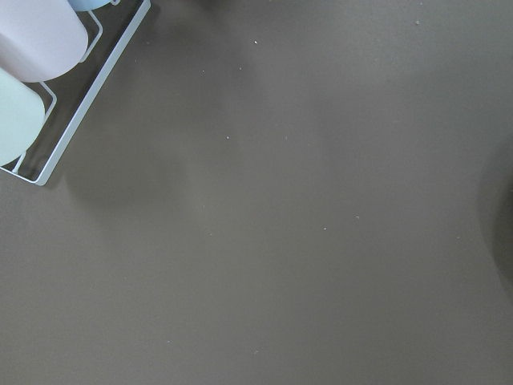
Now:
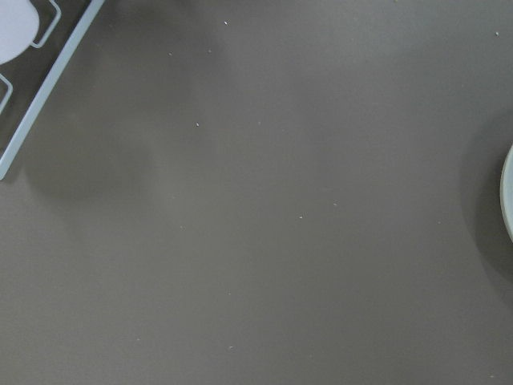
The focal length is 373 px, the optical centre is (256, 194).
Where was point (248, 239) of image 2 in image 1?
[274, 247]
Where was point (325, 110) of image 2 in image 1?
[349, 126]
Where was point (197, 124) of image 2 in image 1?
[227, 137]
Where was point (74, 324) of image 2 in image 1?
[107, 323]
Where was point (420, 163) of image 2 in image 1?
[439, 178]
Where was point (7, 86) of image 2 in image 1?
[52, 97]
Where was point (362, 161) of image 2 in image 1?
[384, 176]
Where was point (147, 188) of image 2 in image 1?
[179, 197]
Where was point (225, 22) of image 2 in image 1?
[255, 42]
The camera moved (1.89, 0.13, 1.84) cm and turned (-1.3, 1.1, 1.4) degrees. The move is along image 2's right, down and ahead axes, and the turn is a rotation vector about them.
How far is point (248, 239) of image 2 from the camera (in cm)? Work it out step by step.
In image 1: (274, 247)
Lens distortion: small
Without the rotation = (274, 247) rotated by (1.3, -1.1, -1.4) degrees = (268, 238)
Parallax in x = 268 - 248 = 20 px
Pixels from centre = 268 - 256 = 12 px
Depth = (focal length * move right - pixels from centre * move ahead) / parallax = (373 * 1.89 - 12 * 1.84) / 20 = (704.97 - 22.08) / 20 = 682.89 / 20 = 34.1 cm
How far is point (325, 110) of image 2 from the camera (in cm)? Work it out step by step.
In image 1: (349, 126)
Lens distortion: small
Without the rotation = (349, 126) rotated by (1.3, -1.1, -1.4) degrees = (340, 115)
Parallax in x = 340 - 325 = 15 px
Pixels from centre = 340 - 256 = 84 px
Depth = (focal length * move right - pixels from centre * move ahead) / parallax = (373 * 1.89 - 84 * 1.84) / 15 = (704.97 - 154.56) / 15 = 550.41 / 15 = 36.7 cm
